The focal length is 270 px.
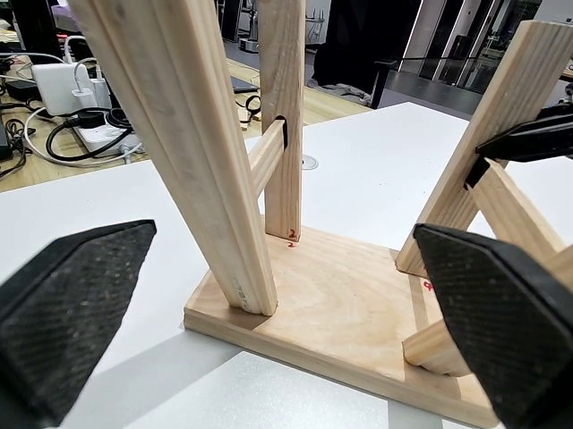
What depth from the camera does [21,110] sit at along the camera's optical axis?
51.6 cm

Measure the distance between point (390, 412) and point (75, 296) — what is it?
204 millimetres

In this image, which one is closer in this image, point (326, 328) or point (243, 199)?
point (243, 199)

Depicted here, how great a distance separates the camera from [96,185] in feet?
1.171

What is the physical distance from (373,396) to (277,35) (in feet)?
0.811

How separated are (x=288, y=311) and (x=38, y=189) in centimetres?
35.5

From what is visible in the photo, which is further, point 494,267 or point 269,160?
point 269,160

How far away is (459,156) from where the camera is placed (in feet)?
0.610

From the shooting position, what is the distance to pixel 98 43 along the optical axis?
0.068 m

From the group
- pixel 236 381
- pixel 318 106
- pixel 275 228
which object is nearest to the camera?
pixel 236 381

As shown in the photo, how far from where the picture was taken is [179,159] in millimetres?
90

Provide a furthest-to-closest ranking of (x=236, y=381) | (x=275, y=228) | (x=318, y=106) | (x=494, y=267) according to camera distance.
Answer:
(x=318, y=106) → (x=275, y=228) → (x=236, y=381) → (x=494, y=267)

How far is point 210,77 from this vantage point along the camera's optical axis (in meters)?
0.074

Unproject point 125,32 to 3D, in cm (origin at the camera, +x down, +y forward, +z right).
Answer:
(-4.6, 6.5, -3.8)

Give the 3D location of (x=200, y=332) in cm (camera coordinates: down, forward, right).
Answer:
(8.9, 21.6, -6.8)

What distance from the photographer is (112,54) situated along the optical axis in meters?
0.069

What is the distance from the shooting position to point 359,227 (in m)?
0.353

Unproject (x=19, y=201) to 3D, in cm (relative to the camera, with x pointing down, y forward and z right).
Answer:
(-2.4, 31.7, -31.4)

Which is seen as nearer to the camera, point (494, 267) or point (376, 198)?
point (494, 267)

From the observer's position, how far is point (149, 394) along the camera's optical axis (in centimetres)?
18.0

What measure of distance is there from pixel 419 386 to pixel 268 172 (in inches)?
6.71

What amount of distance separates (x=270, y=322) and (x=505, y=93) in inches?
9.14

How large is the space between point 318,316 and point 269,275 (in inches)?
3.14
